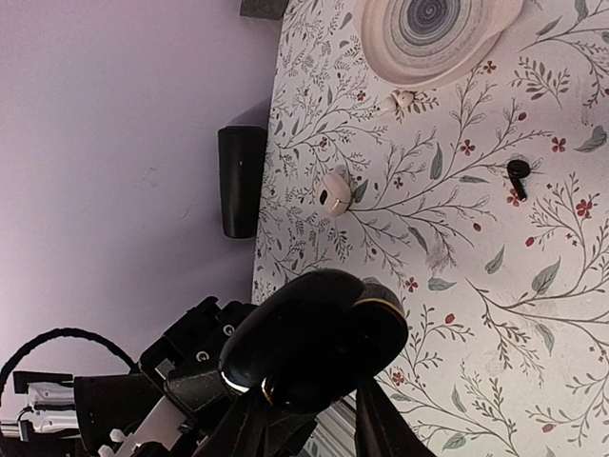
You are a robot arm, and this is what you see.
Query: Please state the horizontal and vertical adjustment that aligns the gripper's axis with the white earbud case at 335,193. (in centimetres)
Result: Move 3.5 cm to the right and 3.9 cm down.
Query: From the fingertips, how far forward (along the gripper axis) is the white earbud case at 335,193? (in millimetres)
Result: Still 295 mm.
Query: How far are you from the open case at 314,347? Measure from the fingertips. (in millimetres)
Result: Approximately 19 mm.
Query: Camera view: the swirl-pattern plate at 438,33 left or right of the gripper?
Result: The answer is right.
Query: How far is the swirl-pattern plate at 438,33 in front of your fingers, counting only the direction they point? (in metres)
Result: 0.249 m forward.
